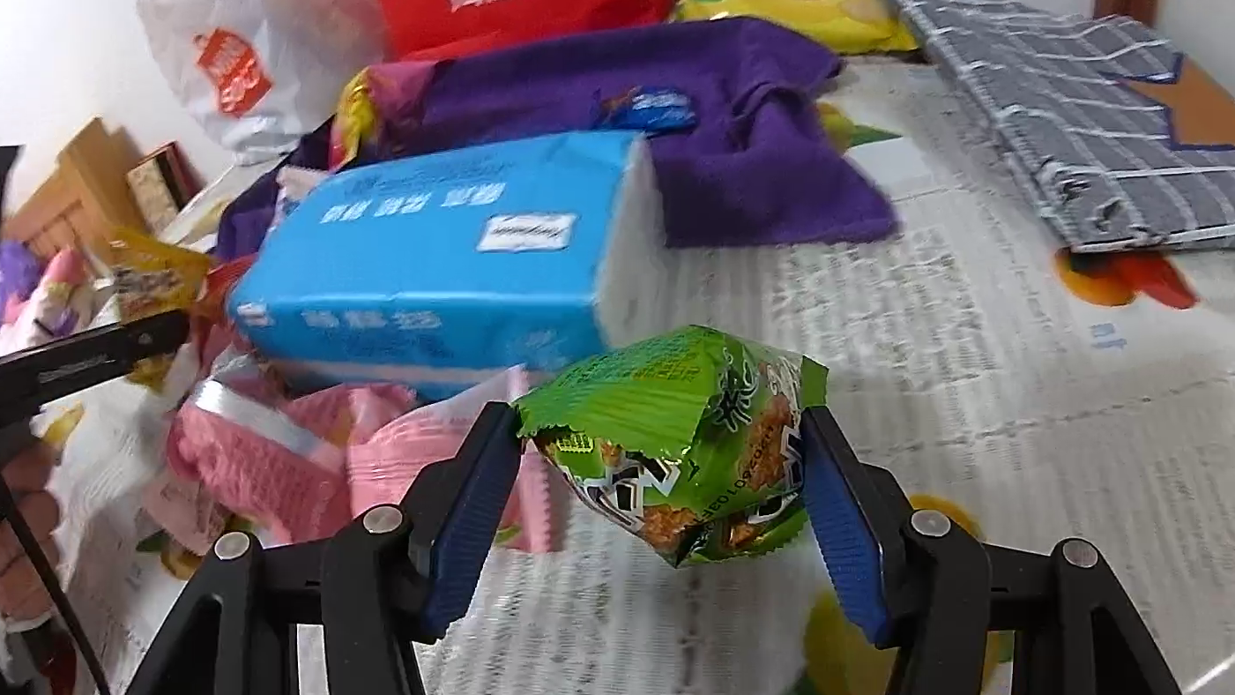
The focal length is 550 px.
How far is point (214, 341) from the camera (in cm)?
15.7
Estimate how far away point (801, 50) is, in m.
0.31
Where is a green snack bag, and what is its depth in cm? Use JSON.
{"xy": [673, 433], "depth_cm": 9.1}
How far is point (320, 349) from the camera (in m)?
0.16
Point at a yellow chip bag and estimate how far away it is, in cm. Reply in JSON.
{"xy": [839, 11], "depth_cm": 35.4}
